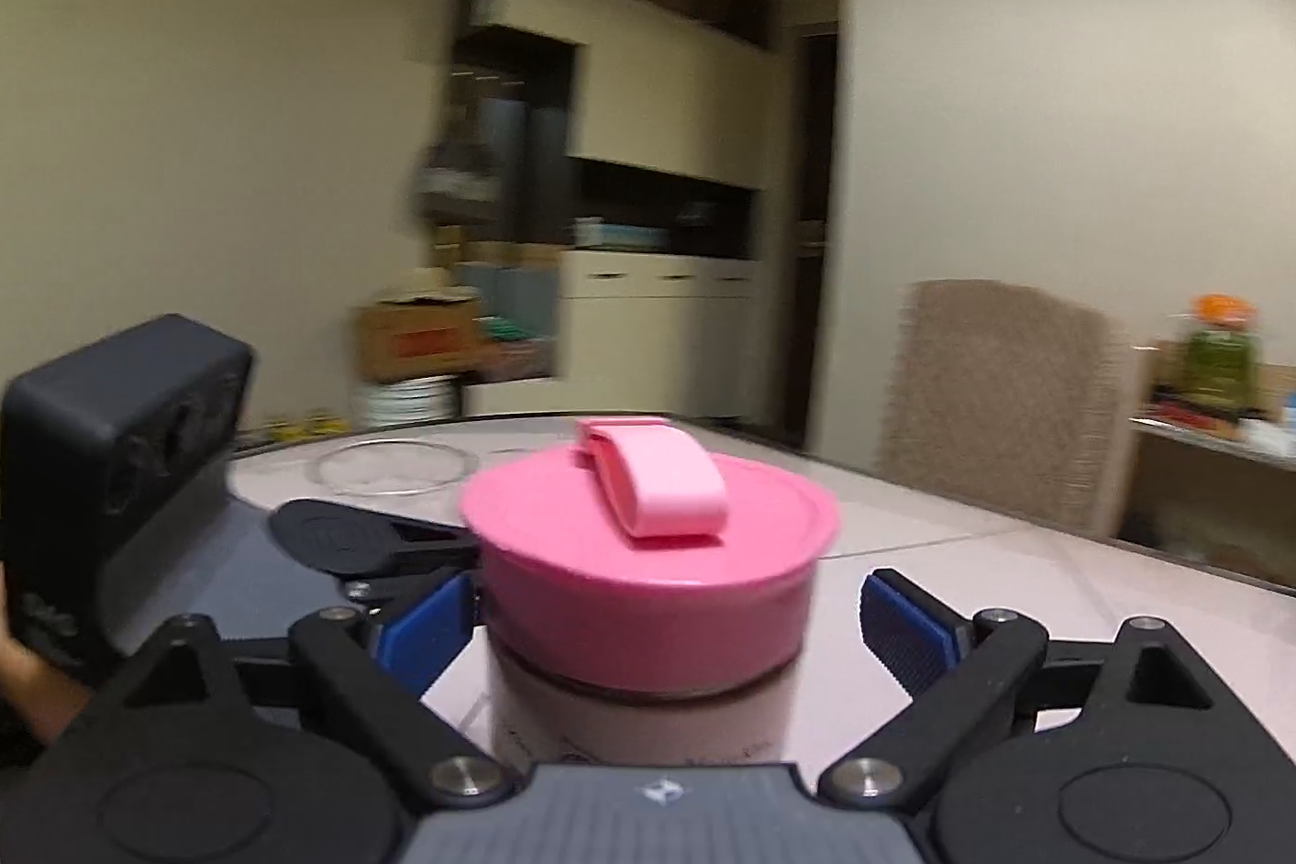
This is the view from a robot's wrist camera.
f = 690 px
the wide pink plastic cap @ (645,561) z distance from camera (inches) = 5.3
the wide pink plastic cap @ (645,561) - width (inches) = 3.3
